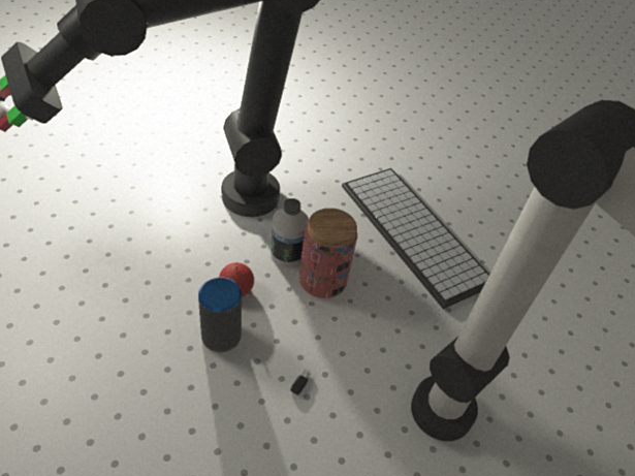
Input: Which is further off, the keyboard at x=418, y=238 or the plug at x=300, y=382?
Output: keyboard
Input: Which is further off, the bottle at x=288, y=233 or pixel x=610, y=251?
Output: pixel x=610, y=251
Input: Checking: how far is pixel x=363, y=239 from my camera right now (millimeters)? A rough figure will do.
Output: 1164
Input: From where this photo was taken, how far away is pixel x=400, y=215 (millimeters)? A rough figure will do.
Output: 1196
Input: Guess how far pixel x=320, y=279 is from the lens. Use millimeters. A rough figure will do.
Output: 1008
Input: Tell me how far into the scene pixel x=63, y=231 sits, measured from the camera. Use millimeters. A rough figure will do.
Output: 1096
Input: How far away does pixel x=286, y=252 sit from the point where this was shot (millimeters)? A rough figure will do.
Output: 1062
